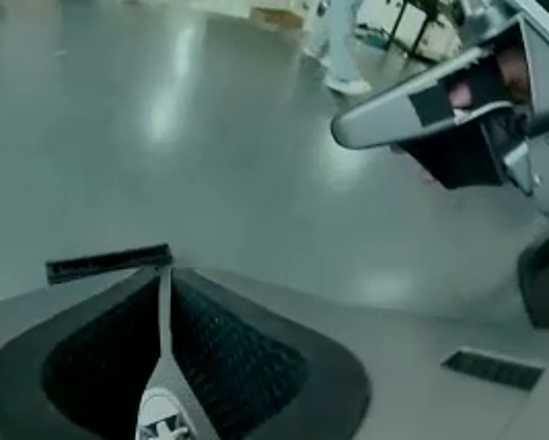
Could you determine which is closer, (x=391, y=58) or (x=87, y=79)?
(x=87, y=79)

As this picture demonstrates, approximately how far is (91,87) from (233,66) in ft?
2.456

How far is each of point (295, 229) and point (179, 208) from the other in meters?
0.316

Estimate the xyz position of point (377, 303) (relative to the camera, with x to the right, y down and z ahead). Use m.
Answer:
(0.259, 0.211, 0.844)

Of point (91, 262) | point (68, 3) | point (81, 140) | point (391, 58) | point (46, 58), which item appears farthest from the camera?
point (391, 58)

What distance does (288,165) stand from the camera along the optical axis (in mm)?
1068

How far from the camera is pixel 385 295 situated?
2.843 feet

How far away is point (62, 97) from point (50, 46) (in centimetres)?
54.3

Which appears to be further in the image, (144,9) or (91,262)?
(144,9)

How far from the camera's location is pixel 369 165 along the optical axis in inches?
48.05

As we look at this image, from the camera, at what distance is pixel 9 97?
0.790 meters

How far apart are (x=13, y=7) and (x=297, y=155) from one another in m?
2.168

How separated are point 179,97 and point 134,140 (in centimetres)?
34.3

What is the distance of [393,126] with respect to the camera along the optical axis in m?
0.182

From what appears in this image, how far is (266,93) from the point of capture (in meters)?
1.358

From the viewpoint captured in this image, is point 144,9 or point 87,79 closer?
point 87,79

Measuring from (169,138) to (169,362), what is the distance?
26.59 inches

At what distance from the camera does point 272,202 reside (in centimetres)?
93.4

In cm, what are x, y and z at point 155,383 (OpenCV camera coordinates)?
(-19.5, 31.5, 55.3)

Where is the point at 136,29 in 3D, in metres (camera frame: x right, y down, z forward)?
(-0.763, -1.112, 1.466)

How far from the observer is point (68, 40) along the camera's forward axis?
3.853 feet

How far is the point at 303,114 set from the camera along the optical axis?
132.9 cm

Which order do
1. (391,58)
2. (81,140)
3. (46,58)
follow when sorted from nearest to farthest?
1. (81,140)
2. (46,58)
3. (391,58)
